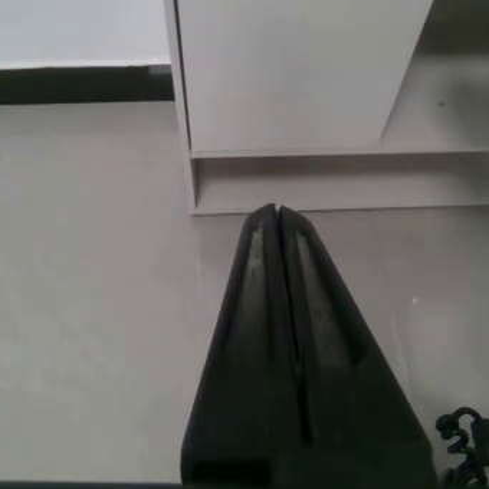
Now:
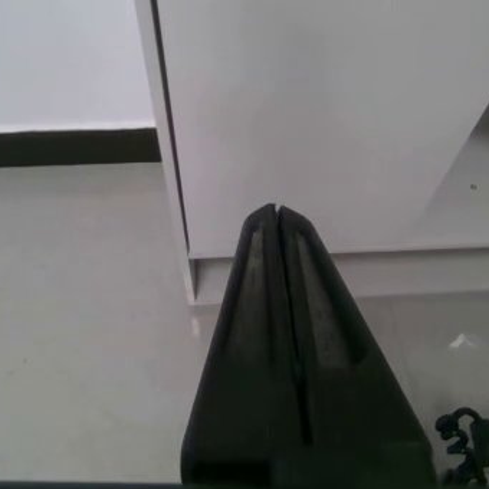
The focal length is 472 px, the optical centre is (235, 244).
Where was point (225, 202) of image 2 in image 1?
[223, 93]
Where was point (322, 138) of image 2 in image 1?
[302, 28]
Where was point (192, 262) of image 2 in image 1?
[193, 163]
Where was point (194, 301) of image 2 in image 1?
[195, 209]
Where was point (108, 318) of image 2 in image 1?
[120, 224]
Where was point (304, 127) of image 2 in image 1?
[286, 16]
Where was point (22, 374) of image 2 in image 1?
[46, 268]
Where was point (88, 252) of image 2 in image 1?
[101, 171]
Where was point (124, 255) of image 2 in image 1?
[133, 174]
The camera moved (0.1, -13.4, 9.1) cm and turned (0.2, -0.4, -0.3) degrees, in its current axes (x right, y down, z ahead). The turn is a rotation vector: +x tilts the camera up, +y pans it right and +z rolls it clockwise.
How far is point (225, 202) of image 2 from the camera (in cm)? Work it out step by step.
Same point in image 1: (223, 93)
Lens distortion: small
Without the rotation = (223, 93) rotated by (-0.2, 0.4, 0.3) degrees = (227, 95)
Shift in y = 95 - 202 = -107 px
Pixels from centre = 95 - 244 = -149 px
Depth = (focal length * move down - pixels from centre * move ahead) / shift = (472 * (-13.4) - (-149) * 9.1) / (-107) = (-6324.8 - (-1355.9)) / (-107) = -4968.9 / (-107) = 46.4 cm
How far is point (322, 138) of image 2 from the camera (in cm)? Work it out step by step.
Same point in image 1: (302, 28)
Lens distortion: small
Without the rotation = (302, 28) rotated by (-0.2, 0.4, 0.3) degrees = (306, 30)
Shift in y = 30 - 138 = -108 px
Pixels from centre = 30 - 244 = -214 px
Depth = (focal length * move down - pixels from centre * move ahead) / shift = (472 * (-13.4) - (-214) * 9.1) / (-108) = (-6324.8 - (-1947.4)) / (-108) = -4377.4 / (-108) = 40.5 cm
